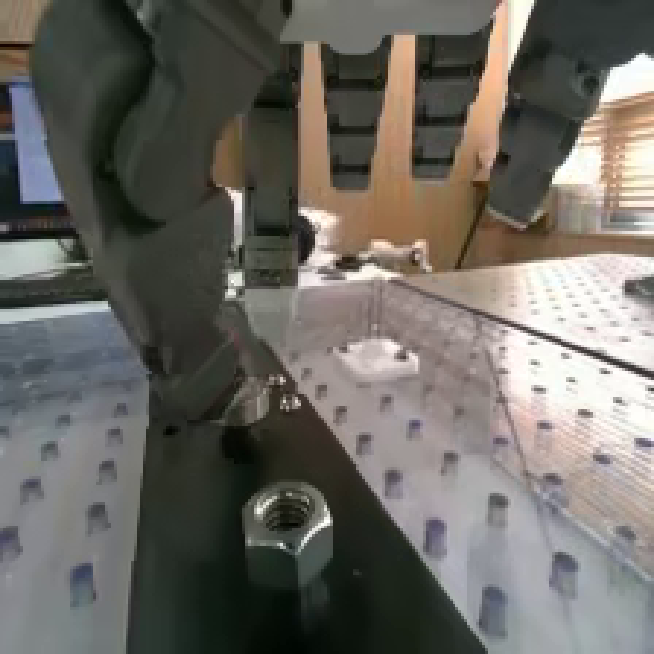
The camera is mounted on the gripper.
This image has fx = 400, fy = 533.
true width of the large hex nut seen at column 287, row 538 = 18 millimetres
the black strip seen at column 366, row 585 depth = 93 millimetres
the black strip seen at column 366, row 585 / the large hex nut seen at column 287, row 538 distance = 25 millimetres
